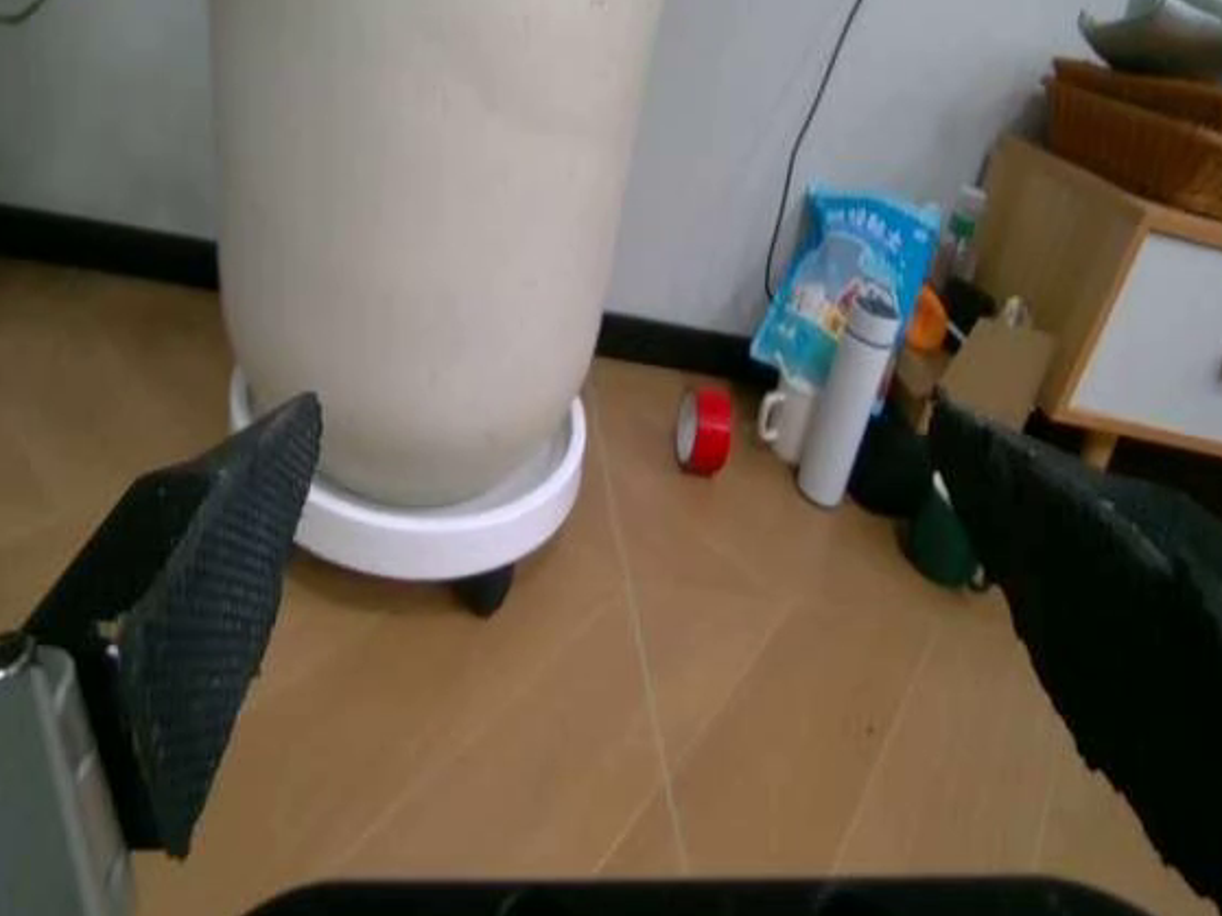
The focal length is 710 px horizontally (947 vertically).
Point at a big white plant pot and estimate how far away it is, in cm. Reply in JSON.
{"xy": [431, 40], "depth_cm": 48.3}
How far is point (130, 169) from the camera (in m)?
1.03
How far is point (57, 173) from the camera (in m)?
1.02
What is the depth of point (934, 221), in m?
1.03
